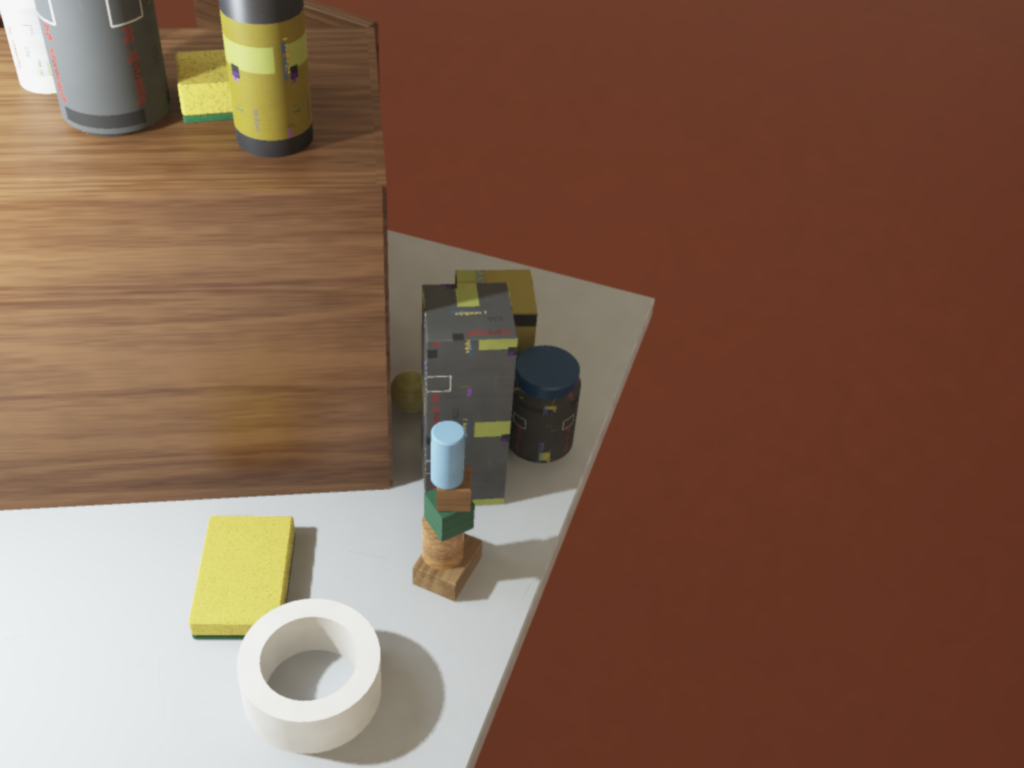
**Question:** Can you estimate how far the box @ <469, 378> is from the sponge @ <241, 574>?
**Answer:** roughly 256 mm

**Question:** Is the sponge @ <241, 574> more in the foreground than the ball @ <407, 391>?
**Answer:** yes

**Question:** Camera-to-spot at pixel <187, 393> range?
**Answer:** roughly 943 mm

